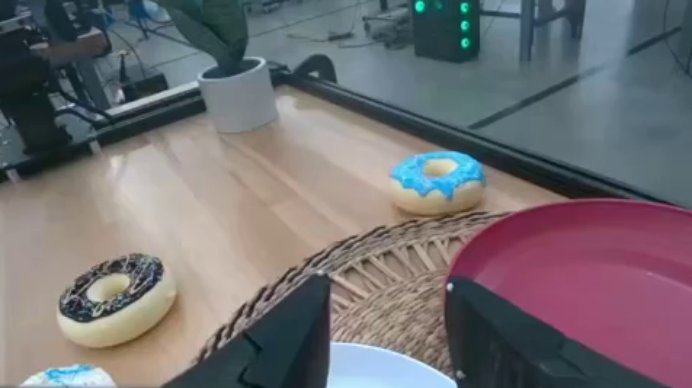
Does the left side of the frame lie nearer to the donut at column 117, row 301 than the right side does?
Yes.
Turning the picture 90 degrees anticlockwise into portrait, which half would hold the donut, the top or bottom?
Bottom.
